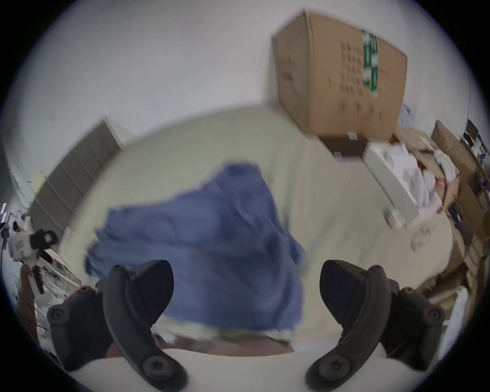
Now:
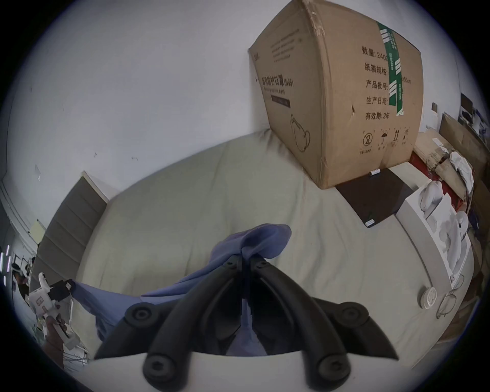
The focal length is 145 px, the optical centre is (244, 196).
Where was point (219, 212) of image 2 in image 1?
[228, 139]
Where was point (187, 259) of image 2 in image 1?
[199, 162]
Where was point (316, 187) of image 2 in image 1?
[303, 134]
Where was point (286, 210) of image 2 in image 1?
[277, 140]
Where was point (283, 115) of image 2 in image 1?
[287, 88]
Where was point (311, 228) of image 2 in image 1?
[293, 150]
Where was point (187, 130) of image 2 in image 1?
[209, 90]
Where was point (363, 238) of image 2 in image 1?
[330, 162]
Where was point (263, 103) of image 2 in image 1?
[276, 78]
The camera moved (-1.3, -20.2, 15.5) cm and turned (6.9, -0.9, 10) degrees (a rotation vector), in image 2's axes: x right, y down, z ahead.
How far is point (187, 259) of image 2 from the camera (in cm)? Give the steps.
Same point in image 1: (199, 162)
Lens distortion: too large to triangulate
Depth by eye ≈ 34.8 cm
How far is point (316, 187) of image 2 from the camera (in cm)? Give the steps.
Same point in image 1: (303, 134)
Lens distortion: too large to triangulate
Depth by eye ≈ 40.2 cm
